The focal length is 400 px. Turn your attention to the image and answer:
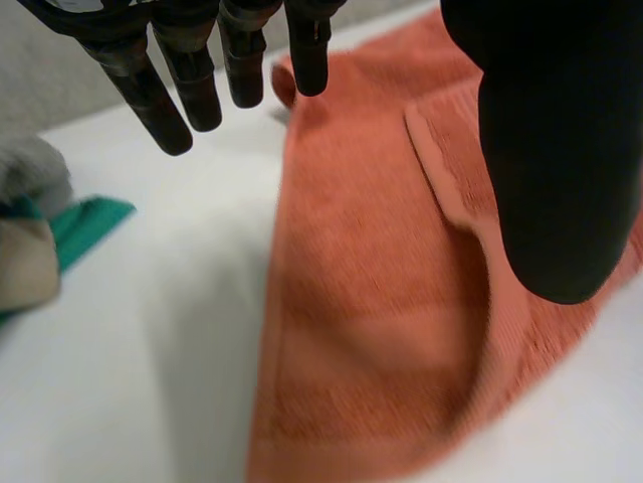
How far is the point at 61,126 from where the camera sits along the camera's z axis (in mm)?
567

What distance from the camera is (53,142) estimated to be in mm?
537

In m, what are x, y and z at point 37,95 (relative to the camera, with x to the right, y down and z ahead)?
(-0.391, -0.206, 0.537)

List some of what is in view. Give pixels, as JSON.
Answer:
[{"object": "cloth", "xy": [372, 302]}]

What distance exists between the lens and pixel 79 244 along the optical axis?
0.29 metres

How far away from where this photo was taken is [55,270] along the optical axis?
26.7 centimetres

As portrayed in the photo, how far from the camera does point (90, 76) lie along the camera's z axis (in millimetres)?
558

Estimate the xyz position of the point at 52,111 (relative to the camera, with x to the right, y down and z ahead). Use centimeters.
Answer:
(-38.2, -18.9, 55.3)

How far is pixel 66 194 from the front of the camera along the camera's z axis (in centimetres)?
35.3

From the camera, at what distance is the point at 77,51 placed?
1.766ft

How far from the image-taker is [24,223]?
0.917 feet
